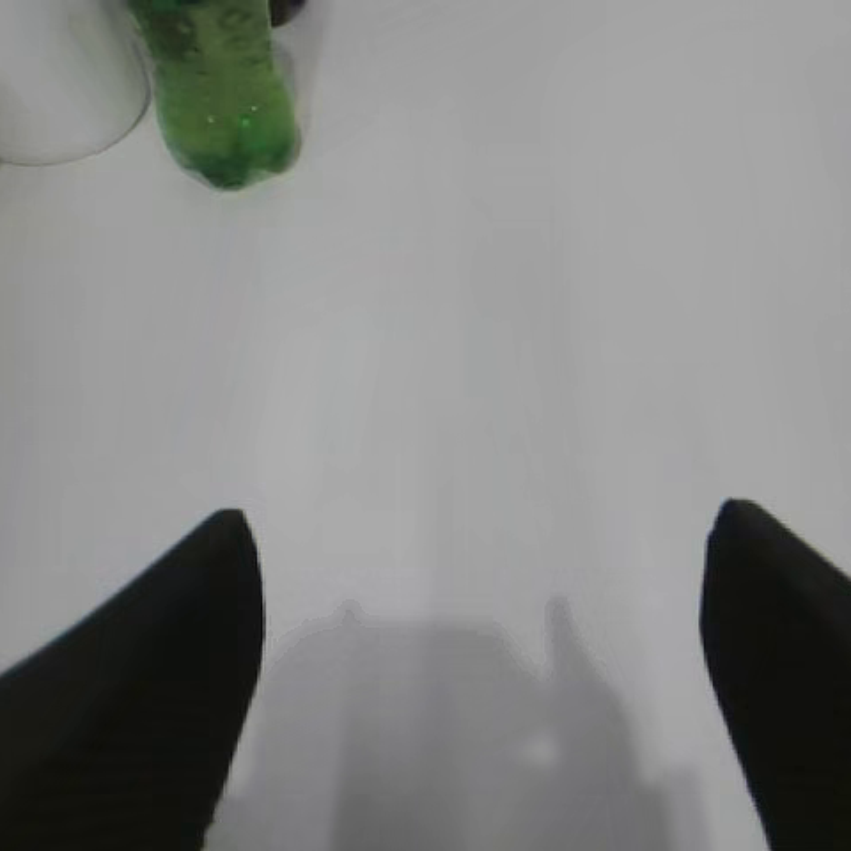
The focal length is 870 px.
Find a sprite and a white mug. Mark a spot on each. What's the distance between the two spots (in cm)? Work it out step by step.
Sprite: at (218, 91), depth ≈ 33.1 cm
White mug: at (23, 80), depth ≈ 35.0 cm
Offset in the image plane ≈ 8.4 cm
Depth offset = 35.0 - 33.1 = 1.9 cm
Straight-line distance = sqrt(offset in the image plane^2 + depth offset^2) = sqrt(8.4^2 + 1.9^2) = 8.6 cm
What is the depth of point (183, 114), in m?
0.339
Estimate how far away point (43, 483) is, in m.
0.297
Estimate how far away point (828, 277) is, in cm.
34.6
